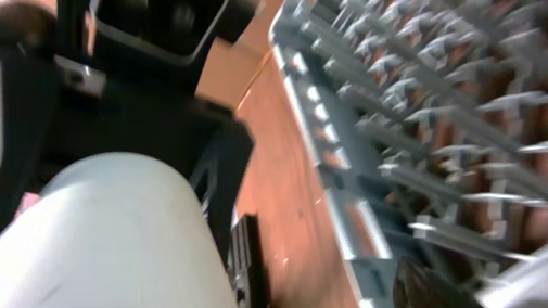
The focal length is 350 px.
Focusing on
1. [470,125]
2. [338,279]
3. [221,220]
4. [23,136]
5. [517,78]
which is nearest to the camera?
[23,136]

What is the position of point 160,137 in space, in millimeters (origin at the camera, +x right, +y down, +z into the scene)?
(-53, -8, 164)

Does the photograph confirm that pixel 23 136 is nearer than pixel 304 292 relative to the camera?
Yes

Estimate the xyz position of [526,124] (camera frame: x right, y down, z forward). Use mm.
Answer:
(184, -22, 257)

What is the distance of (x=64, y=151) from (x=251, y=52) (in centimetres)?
67.1

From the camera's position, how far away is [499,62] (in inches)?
11.46

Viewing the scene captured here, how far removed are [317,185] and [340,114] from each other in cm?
10.8

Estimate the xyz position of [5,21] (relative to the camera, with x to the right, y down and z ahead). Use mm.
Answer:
(-148, -73, 190)

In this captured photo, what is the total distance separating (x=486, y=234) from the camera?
10.04 inches

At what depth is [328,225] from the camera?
1.413 feet

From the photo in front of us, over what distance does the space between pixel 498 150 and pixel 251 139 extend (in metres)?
0.187

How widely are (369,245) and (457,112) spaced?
108 mm

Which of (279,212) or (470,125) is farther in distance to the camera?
(279,212)

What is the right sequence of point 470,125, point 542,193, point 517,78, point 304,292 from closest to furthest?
point 542,193
point 470,125
point 517,78
point 304,292

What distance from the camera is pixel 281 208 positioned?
537 mm

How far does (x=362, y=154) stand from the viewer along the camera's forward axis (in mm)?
365

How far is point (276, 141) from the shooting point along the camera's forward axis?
2.064ft

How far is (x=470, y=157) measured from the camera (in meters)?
0.287

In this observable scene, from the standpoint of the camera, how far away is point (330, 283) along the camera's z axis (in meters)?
0.392

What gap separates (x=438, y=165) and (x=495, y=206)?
6.9 cm

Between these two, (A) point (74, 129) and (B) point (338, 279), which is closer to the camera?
(A) point (74, 129)

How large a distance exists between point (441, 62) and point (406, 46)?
3.9cm

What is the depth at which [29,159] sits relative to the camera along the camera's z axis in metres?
0.106
